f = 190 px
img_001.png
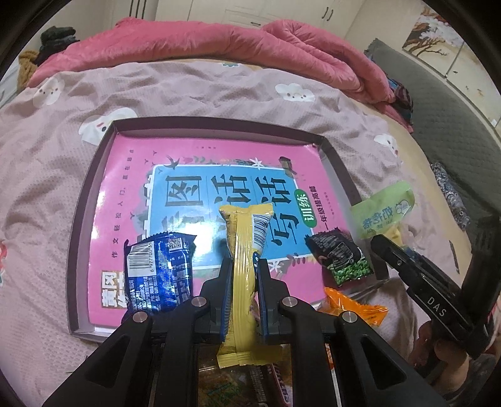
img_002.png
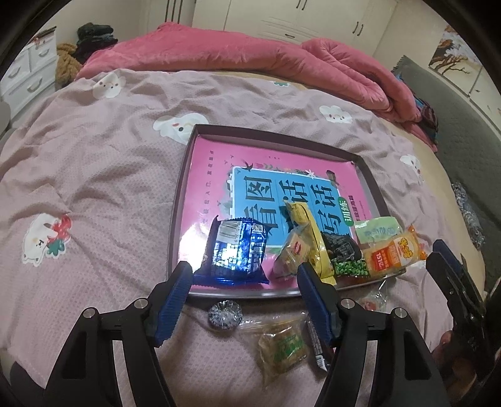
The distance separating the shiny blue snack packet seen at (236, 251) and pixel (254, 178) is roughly 11.9 centimeters.
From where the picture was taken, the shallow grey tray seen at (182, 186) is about 20.6 centimeters away.
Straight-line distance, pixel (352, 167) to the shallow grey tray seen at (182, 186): 29.3 centimeters.
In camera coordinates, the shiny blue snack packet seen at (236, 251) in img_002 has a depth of 17.5 centimeters.
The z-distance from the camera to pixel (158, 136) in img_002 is 25.0 centimeters.
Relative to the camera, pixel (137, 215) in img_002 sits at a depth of 19.3 centimeters.
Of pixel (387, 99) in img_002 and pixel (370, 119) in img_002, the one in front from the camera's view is pixel (370, 119) in img_002.
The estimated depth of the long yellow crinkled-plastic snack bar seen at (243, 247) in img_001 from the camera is 11.3 centimeters.
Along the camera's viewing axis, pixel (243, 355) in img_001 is 8.5 centimeters out.
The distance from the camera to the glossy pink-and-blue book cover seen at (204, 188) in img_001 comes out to 19.4 centimeters.
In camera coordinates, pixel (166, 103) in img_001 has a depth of 24.5 centimeters.
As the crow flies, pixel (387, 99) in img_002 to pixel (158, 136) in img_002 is 100.9 centimeters.
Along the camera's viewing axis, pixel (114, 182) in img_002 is 20.3 centimeters out.
